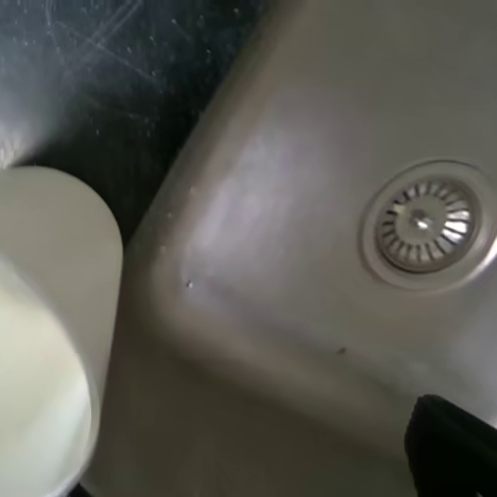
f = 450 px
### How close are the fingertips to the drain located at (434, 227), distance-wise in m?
0.332 m.

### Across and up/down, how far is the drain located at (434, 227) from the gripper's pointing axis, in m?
Right by 0.191 m, down by 0.076 m.

